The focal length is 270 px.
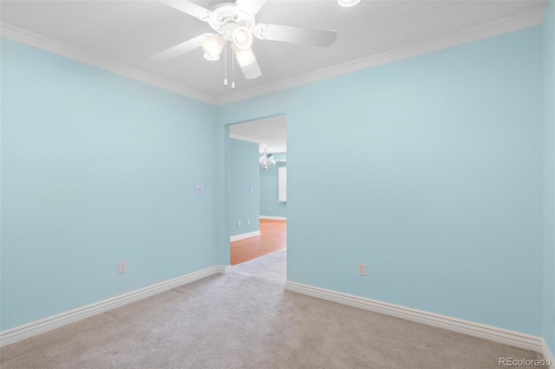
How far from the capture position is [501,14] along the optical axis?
6.65 ft

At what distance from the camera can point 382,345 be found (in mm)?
2129

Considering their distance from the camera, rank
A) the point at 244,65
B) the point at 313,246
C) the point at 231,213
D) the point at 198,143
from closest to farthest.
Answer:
1. the point at 244,65
2. the point at 313,246
3. the point at 198,143
4. the point at 231,213

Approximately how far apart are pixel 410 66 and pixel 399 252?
1747mm

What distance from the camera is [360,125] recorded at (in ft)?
9.23

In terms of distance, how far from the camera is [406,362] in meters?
1.91

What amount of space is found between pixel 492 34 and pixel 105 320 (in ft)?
13.7

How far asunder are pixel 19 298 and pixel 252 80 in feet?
9.82

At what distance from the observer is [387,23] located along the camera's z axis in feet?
7.00

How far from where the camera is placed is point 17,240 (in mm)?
2217

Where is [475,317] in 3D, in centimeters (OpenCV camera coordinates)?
(163, 109, 224)

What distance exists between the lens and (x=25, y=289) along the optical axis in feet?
7.36

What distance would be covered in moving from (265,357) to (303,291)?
49.1 inches

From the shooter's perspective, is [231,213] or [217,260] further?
[231,213]

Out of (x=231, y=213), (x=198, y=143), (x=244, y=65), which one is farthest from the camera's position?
(x=231, y=213)

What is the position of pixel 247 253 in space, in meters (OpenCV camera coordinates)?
(-0.58, 1.33, 5.28)

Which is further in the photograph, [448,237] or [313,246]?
[313,246]

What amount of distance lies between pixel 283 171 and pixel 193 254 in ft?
24.2

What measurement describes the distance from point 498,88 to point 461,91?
0.24 m

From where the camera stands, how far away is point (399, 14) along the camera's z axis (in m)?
2.02

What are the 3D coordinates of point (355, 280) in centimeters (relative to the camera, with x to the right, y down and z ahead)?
(81, 99, 284)

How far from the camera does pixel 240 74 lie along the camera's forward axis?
3080 mm
